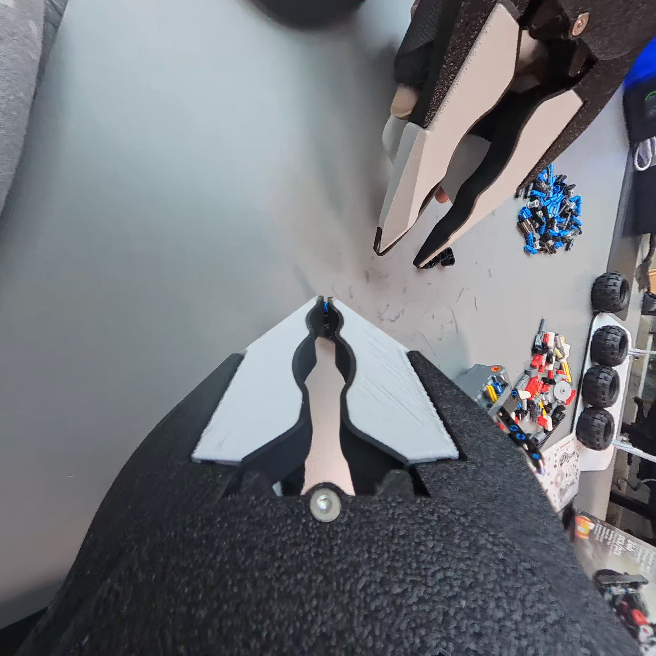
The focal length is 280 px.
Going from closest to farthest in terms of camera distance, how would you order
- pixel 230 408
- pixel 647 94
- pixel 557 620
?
pixel 557 620 → pixel 230 408 → pixel 647 94

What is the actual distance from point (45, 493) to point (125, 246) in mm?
112

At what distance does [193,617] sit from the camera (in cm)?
3.9

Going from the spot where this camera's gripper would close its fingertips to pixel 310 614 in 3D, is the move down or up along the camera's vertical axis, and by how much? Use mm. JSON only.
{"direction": "down", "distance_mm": 56}

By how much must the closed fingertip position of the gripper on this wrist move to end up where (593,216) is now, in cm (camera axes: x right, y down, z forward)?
(35.2, -13.3, 21.2)

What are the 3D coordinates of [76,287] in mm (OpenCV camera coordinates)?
(-109, -17, 119)

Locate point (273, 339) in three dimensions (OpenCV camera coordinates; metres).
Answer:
(-0.020, 0.004, 0.103)

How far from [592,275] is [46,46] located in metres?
0.544

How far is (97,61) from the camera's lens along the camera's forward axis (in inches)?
4.61

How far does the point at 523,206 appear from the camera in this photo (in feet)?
0.913

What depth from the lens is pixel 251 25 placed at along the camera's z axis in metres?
0.146

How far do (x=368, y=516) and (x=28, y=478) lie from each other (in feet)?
0.494

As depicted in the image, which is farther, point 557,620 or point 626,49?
point 626,49

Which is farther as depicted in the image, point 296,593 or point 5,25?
point 5,25

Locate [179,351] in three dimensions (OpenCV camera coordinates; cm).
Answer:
(-7.5, 1.2, 14.0)

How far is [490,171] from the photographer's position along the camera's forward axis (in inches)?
5.75

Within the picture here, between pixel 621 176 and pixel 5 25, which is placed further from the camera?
pixel 621 176

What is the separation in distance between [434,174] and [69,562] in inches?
9.68

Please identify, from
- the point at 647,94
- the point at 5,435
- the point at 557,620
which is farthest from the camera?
the point at 647,94

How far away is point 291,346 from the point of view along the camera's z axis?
9.8 cm

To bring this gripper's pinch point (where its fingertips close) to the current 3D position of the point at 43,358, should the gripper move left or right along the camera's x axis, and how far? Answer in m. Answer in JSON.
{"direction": "left", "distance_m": 0.119}

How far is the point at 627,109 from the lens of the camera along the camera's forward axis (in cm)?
38.8

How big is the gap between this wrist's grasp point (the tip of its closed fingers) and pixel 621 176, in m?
0.536

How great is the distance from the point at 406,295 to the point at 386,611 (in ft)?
0.633

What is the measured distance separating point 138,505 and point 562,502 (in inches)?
20.27

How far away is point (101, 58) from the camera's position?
11.8cm

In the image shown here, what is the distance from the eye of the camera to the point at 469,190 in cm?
15.2
